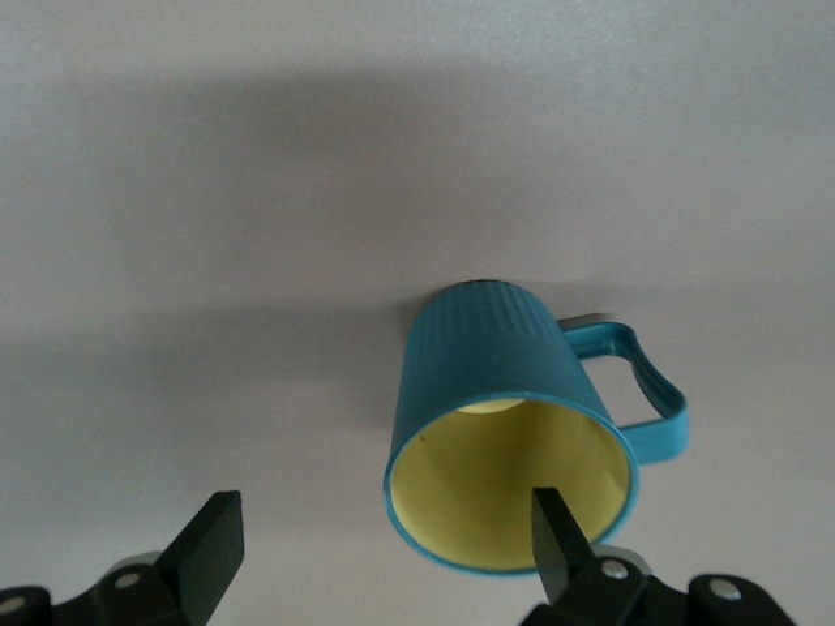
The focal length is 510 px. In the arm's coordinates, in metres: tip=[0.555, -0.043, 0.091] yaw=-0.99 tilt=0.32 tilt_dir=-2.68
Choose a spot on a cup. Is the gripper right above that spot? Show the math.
Cup: pixel (502, 416)
Spot straight below the gripper: (388, 493)
Error right in the image: about 0.050 m
Error up in the image: about -0.029 m (as if seen from straight overhead; perspective puts the point's pixel above the landing spot)
Image right, in the arm's axes = (cos(yaw), sin(yaw)) = (cos(-0.99), sin(-0.99)) = (0.549, -0.836)
Image up, in the arm's axes = (-sin(yaw), cos(yaw)) = (0.836, 0.549)
Move = error right * image right + error up * image up = 0.050 * (0.549, -0.836) + (-0.029) * (0.836, 0.549) = (0.003, -0.058) m
New position = tip + move = (0.555, -0.043) + (0.003, -0.058) = (0.558, -0.101) m
Length of the move = sqrt(0.003^2 + (-0.058)^2) = 0.058 m
Lined up (within 0.02 m)? 0.058 >= 0.02, so no
